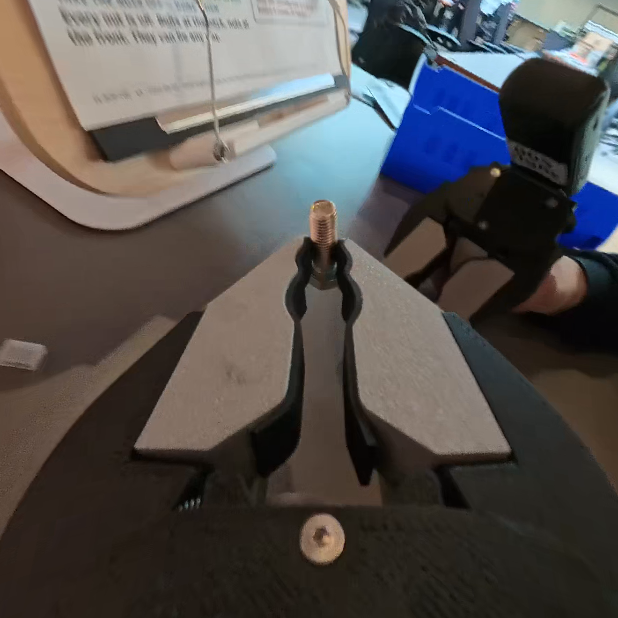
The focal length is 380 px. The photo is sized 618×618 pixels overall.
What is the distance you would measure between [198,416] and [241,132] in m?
0.185

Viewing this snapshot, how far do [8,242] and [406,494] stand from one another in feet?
0.871

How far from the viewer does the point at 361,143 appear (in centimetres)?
50.9

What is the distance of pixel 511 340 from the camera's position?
1.090 feet

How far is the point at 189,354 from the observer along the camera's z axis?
0.281 feet

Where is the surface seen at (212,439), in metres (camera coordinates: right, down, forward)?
(-0.017, 0.022, 0.069)

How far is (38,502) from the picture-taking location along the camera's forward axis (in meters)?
0.062

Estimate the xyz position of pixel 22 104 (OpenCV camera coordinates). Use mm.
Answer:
(-102, -74, 134)

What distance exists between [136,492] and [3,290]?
20.4cm

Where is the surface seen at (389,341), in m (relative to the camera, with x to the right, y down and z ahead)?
(0.019, 0.007, 0.087)

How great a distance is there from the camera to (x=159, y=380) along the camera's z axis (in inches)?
3.16

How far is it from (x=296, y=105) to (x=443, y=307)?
0.189m

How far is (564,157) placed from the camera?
18.2cm

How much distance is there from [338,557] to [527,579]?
0.91 inches

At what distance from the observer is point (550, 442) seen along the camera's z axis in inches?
2.61

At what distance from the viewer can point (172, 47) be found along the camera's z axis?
7.11 inches

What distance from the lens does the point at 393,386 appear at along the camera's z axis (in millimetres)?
77
